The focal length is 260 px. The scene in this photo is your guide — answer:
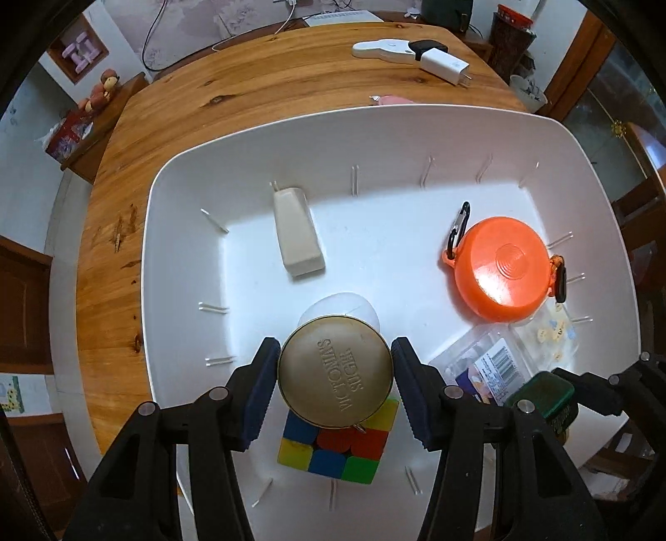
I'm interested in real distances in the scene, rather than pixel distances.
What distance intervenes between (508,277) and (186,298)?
0.201m

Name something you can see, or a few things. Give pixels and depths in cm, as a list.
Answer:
- gold tin (335, 377): 9.9 cm
- white bin (187, 174): 13.2 cm
- cube (333, 454): 10.9 cm

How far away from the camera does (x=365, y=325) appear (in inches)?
4.21

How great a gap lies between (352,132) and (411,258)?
0.322 feet

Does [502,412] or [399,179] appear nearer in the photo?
[502,412]

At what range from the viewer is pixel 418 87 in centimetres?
22.8

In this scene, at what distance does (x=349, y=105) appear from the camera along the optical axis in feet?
0.734

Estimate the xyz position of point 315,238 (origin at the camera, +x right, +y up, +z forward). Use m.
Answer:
(-0.012, 0.025, 0.156)

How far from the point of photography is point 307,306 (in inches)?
7.08

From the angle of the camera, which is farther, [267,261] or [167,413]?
[267,261]

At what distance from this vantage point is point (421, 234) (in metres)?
0.186

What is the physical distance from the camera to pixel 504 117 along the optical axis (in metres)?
0.120

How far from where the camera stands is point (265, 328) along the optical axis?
178mm

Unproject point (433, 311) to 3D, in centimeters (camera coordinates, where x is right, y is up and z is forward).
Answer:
(7.2, -2.4, 17.4)

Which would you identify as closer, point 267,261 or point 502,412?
point 502,412

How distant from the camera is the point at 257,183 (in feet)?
0.530

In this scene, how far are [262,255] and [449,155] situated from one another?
0.531 ft

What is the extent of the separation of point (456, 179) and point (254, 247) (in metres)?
0.176
